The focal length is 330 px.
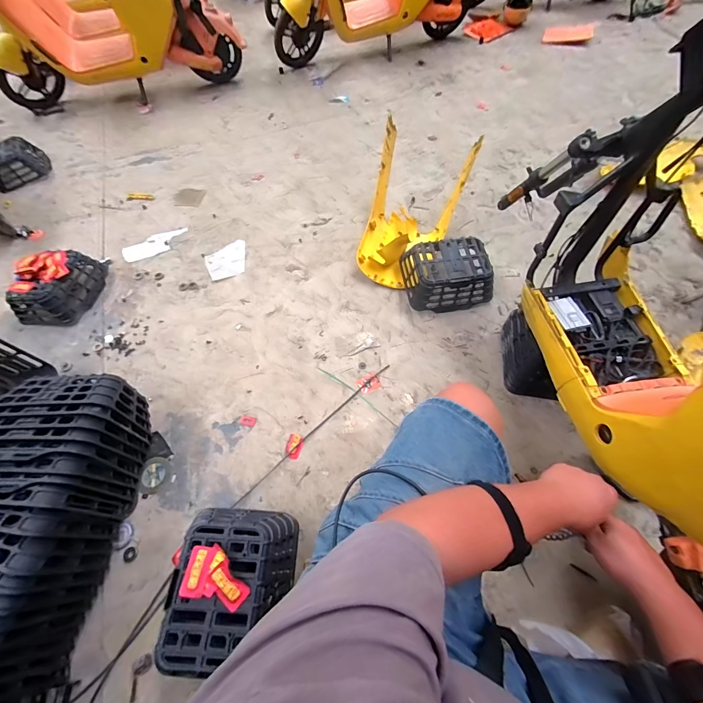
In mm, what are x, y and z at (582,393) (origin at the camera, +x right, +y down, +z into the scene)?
(510, 92, 718)

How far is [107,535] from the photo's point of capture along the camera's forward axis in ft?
2.658

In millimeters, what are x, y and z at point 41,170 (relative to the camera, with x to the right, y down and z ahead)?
(-1714, -1002, 1798)

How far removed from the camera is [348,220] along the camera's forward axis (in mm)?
1498

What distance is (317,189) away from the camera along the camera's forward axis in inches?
63.94

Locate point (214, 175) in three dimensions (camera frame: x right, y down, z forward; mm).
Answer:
(-719, -928, 1714)

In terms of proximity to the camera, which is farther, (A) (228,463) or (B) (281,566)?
(A) (228,463)

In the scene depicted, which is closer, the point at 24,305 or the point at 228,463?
the point at 228,463

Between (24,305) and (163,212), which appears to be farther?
(163,212)

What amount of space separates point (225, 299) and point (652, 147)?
4.158 ft

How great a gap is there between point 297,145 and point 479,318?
146.7 centimetres

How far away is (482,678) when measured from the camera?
294 millimetres

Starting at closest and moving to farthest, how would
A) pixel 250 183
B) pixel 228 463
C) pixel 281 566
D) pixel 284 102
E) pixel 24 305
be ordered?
pixel 281 566 < pixel 228 463 < pixel 24 305 < pixel 250 183 < pixel 284 102

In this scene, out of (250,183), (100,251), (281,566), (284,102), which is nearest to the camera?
(281,566)

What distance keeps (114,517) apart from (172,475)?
15.9 centimetres

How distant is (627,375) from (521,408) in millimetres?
300

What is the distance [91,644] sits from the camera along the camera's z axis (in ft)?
2.494

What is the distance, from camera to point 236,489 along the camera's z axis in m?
0.926

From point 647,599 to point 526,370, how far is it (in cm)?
60.3

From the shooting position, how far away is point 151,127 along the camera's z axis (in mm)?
2005

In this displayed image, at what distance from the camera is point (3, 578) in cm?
61.7

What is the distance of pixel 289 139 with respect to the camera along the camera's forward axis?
6.200 feet

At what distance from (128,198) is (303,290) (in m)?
1.165
